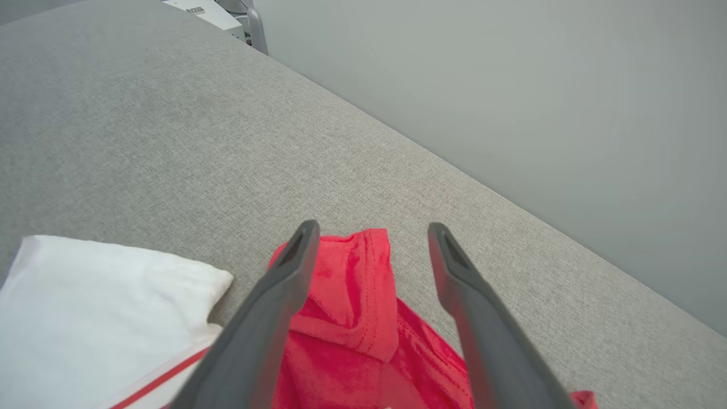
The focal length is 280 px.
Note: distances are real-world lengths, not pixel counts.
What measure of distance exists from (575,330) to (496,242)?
75 millimetres

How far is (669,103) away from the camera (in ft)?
0.850

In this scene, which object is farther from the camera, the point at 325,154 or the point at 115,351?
the point at 325,154

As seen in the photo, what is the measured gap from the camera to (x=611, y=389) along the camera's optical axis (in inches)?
6.39

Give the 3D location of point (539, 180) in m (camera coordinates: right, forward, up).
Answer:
(0.263, 0.409, 0.033)

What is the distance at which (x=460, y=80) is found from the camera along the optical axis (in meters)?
0.399

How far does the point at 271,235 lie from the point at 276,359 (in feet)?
0.416

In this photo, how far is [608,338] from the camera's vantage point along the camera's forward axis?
18.2 cm

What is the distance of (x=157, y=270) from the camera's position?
16.3 centimetres

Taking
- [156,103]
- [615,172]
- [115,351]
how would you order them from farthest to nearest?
[615,172], [156,103], [115,351]

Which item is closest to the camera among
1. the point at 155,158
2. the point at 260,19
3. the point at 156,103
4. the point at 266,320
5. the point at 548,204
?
the point at 266,320

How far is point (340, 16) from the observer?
469 mm

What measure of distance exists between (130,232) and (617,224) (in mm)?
536

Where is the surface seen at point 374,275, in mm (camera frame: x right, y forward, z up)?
(7, 157, -40)

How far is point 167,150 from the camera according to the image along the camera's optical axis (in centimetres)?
21.9

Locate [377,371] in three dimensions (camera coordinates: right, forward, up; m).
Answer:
(0.007, 0.133, -0.081)

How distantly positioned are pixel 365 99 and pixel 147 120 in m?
0.398

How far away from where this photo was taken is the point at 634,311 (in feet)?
0.656

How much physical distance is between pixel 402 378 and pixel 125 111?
0.303 metres

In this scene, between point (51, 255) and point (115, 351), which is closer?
point (115, 351)

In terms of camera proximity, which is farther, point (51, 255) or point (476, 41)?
point (476, 41)

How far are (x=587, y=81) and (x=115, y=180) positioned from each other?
45.5 cm

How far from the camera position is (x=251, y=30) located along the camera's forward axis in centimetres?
66.4
